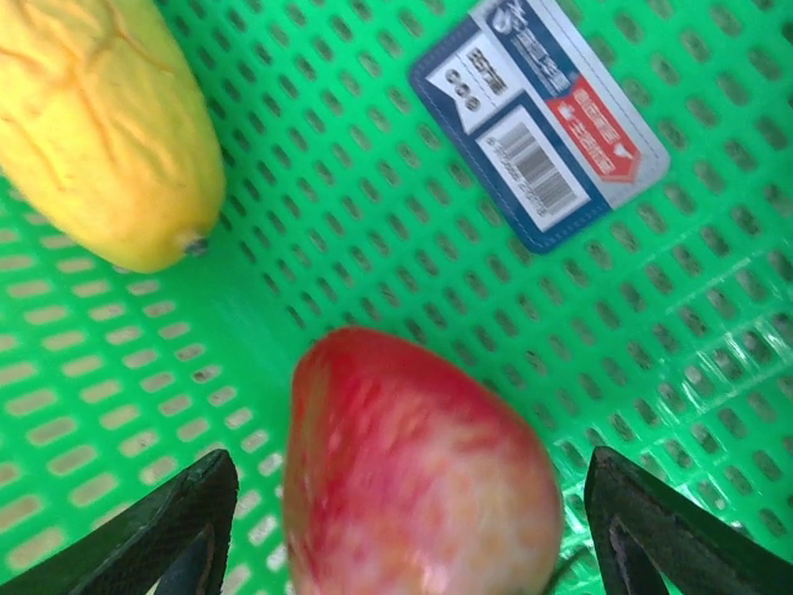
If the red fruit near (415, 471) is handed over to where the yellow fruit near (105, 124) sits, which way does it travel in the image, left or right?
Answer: left
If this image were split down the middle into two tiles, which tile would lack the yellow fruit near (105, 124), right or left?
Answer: right
